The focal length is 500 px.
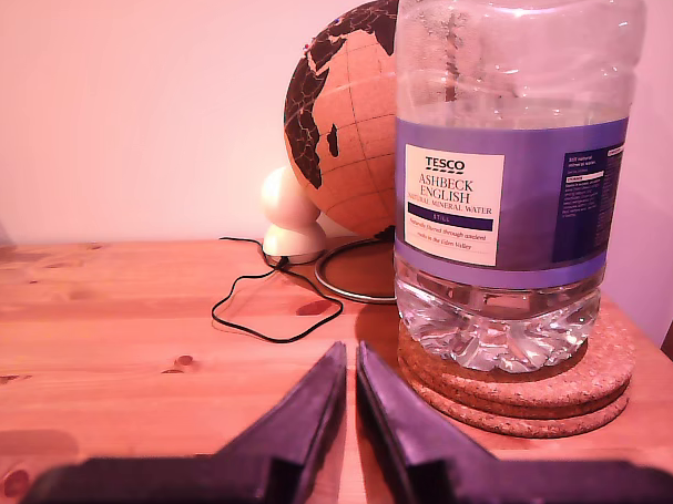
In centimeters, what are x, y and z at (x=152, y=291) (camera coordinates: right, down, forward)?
(-23.1, 5.0, 63.8)

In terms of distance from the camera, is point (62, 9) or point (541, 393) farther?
point (62, 9)

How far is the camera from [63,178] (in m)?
0.73

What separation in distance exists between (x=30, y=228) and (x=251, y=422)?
553 millimetres

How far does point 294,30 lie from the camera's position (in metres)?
0.64

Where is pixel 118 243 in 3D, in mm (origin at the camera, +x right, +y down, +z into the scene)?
(-344, -14, 802)

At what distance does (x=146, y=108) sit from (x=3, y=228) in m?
0.30

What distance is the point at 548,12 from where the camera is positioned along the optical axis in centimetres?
25.9

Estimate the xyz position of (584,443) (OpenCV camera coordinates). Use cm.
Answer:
(18.2, 14.1, 37.1)

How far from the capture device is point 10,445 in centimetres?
38.4

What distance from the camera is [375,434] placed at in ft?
0.32

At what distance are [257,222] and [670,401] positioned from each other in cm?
53.9

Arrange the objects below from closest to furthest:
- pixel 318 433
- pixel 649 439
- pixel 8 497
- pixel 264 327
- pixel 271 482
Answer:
pixel 271 482, pixel 318 433, pixel 8 497, pixel 649 439, pixel 264 327

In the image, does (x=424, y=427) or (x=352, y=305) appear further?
(x=352, y=305)

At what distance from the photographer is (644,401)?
41.2 cm

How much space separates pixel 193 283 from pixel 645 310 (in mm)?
633

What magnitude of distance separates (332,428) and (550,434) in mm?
337

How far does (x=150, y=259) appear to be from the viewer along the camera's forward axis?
0.74 metres

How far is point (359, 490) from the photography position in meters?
0.34

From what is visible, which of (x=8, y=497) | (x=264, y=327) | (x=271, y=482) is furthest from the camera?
(x=264, y=327)

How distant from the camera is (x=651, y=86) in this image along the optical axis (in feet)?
1.97

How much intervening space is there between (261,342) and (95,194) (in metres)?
0.39

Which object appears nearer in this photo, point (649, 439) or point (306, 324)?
point (649, 439)
